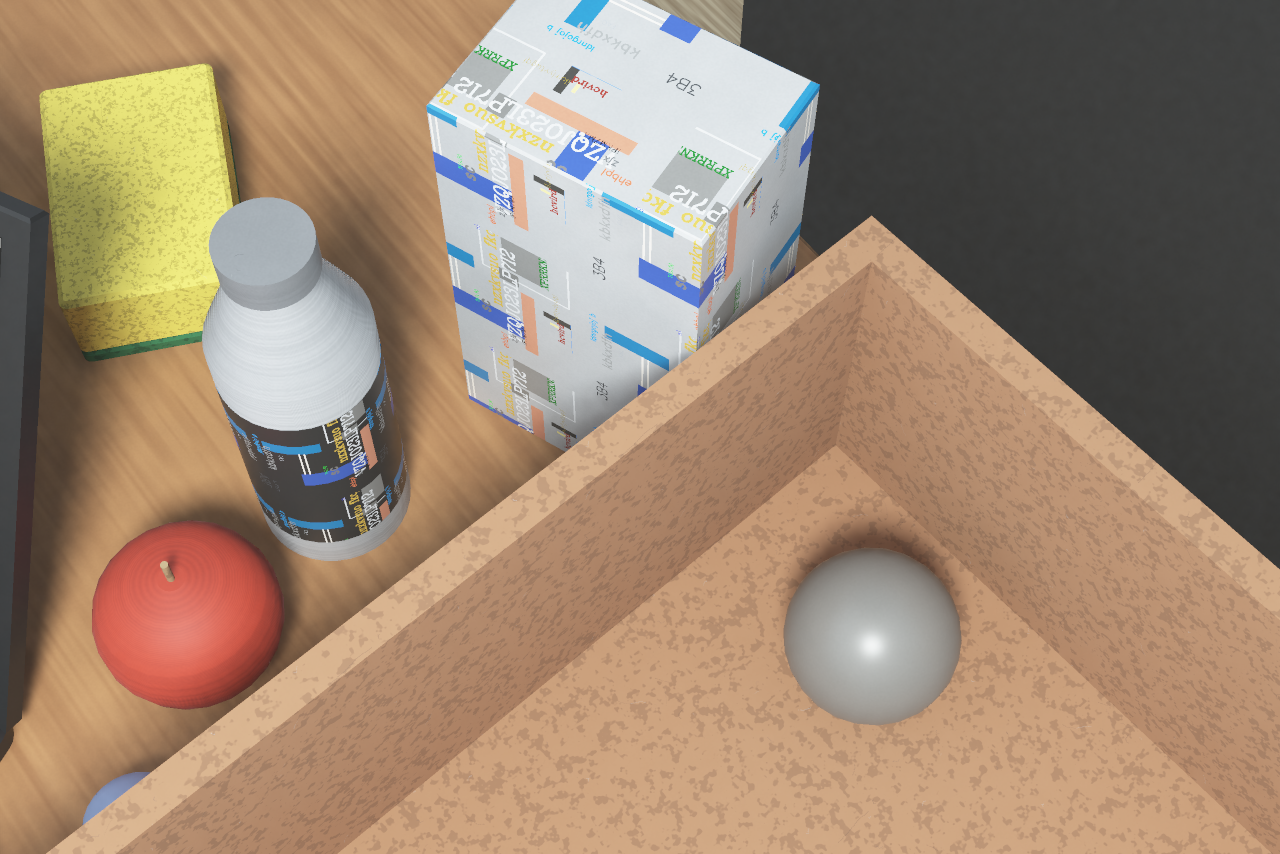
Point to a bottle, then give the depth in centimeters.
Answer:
(303, 384), 56.6 centimeters

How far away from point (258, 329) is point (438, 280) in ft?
0.570

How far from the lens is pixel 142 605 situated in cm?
59.7

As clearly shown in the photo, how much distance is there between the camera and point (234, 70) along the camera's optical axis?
2.523 feet

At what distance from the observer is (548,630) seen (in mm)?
607

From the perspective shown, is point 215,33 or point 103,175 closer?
point 103,175

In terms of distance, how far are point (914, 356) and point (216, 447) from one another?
0.833ft

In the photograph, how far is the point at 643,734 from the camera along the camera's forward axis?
63.2 centimetres

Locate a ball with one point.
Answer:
[872,636]

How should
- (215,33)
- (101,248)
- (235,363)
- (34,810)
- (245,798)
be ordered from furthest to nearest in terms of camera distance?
(215,33) → (101,248) → (34,810) → (235,363) → (245,798)

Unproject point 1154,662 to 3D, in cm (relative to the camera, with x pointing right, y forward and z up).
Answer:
(16.0, 59.7, -7.3)

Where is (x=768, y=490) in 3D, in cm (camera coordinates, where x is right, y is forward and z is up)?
(4.4, 66.7, -2.2)

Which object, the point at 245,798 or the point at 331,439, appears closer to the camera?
the point at 245,798

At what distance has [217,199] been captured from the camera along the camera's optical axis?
0.691m

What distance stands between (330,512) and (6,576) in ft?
0.340

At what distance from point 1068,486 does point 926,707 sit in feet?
0.294

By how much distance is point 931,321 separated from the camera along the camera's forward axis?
1.890 feet

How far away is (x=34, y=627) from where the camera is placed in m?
0.653

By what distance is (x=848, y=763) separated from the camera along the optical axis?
24.71 inches
